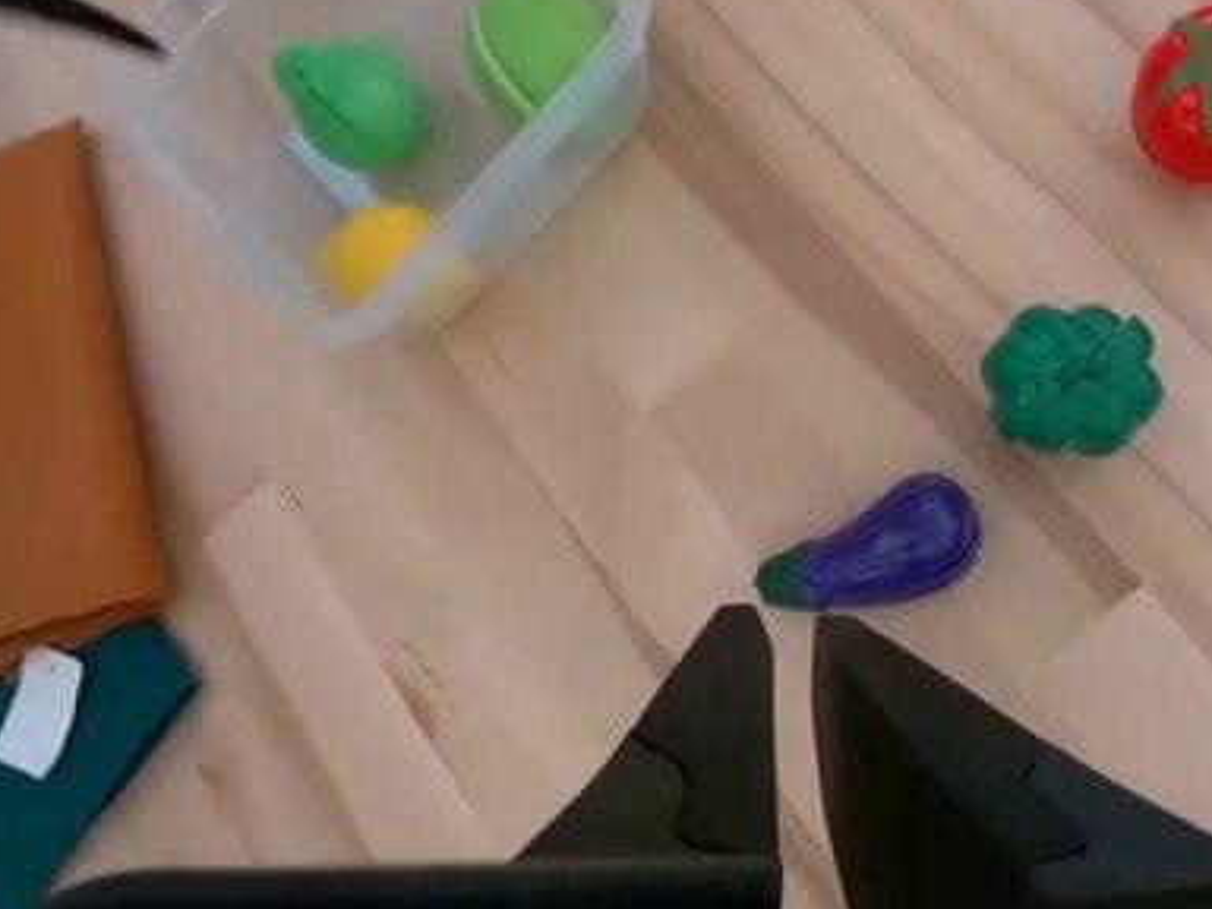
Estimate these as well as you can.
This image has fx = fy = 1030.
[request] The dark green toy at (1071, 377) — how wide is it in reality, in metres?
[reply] 0.047 m.
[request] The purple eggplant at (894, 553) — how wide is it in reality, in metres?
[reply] 0.028 m.
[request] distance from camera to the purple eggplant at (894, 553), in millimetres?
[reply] 316 mm.
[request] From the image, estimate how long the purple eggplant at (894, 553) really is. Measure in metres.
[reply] 0.064 m.
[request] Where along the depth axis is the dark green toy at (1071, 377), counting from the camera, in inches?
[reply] 11.3 in.
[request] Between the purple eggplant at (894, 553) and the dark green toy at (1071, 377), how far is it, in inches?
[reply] 2.9 in.
